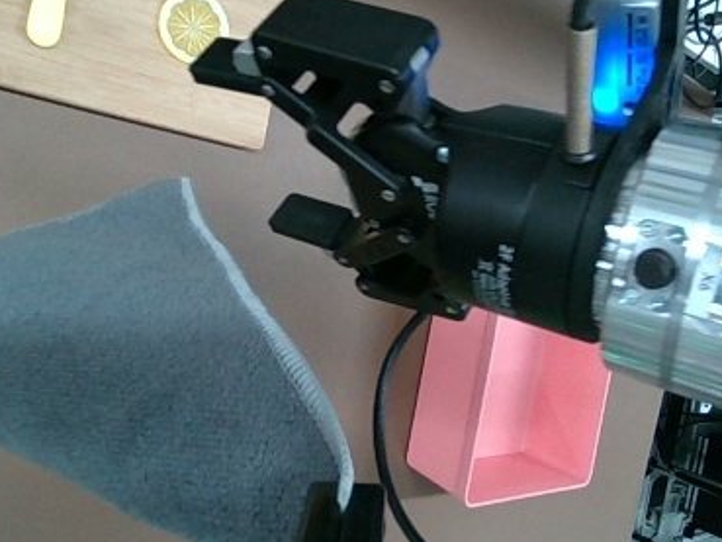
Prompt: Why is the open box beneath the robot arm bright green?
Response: The open box isn't green; it's pink.

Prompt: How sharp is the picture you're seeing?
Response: Slightly soft and grainy

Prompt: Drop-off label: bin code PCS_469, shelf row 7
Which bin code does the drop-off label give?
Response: PCS_469

Prompt: How much distance separates the camera from the spot at x=94, y=67?
Response: 591 millimeters

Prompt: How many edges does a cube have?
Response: A cube has twelve edges.

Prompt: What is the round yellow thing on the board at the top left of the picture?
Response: A lemon slice

